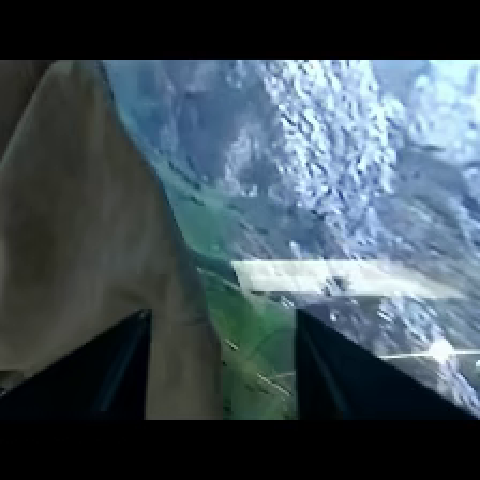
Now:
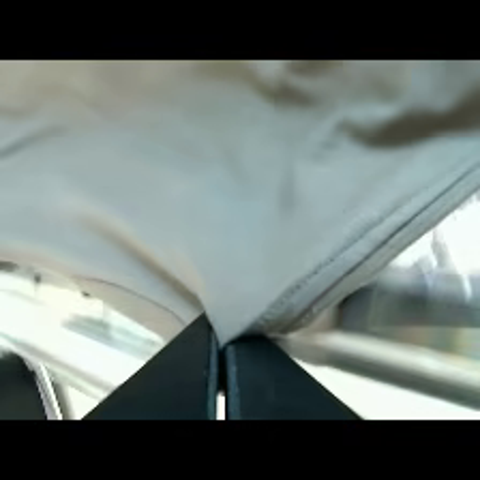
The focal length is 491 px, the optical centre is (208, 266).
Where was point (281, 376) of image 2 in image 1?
on the gripper
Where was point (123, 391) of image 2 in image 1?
on the gripper
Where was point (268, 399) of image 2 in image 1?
on the gripper
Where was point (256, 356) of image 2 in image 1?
on the gripper
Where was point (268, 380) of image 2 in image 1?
on the gripper
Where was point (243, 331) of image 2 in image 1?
on the gripper
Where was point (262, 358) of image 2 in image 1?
on the gripper
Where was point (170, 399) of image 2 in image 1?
on the gripper
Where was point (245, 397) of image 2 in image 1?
on the gripper
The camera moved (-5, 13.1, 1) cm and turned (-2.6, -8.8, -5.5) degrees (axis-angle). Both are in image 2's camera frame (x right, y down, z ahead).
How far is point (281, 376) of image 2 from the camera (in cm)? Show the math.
Same point in image 1: it moves with the camera, so can't triangulate
Depth by eye ≈ 11.6 cm
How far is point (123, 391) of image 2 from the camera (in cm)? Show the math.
Same point in image 1: it moves with the camera, so can't triangulate
Depth by eye ≈ 10.7 cm
